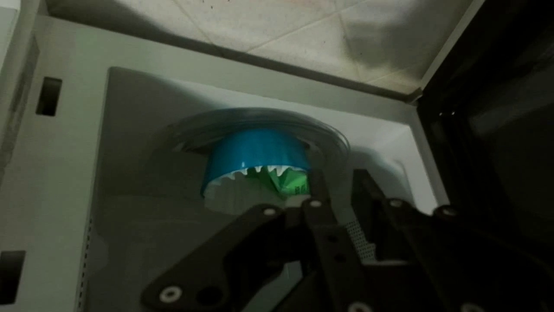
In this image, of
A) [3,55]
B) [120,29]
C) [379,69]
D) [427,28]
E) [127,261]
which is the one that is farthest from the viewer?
[127,261]

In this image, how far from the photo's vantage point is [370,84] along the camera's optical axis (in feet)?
1.187

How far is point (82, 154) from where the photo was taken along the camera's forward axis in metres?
0.186

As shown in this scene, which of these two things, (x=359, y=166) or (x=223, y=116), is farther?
(x=359, y=166)

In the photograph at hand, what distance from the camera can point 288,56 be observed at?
30.7cm

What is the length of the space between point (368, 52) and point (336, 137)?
3.61 inches

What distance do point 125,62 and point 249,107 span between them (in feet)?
0.341

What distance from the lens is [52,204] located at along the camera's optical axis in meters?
0.168

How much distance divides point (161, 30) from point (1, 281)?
0.199 meters

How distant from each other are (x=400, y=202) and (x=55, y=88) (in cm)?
20.7

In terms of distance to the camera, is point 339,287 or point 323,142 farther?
point 323,142

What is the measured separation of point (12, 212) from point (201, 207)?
32.1 centimetres

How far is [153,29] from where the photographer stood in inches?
10.18

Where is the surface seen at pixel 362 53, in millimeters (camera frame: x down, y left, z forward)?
(-104, -83, 318)

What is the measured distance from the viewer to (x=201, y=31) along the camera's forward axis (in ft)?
0.879

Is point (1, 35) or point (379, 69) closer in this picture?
point (1, 35)

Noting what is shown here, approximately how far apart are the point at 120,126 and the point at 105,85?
0.078 metres

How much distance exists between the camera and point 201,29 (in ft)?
0.870

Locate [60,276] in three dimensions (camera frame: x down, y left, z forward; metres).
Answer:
(0.059, 0.107, 0.156)

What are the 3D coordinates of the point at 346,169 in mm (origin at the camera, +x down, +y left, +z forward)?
(17, -89, 420)

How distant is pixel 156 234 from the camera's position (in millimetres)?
429

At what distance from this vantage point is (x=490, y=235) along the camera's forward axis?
0.348 feet

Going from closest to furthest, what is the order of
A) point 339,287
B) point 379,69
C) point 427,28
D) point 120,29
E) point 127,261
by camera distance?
point 339,287, point 120,29, point 427,28, point 379,69, point 127,261
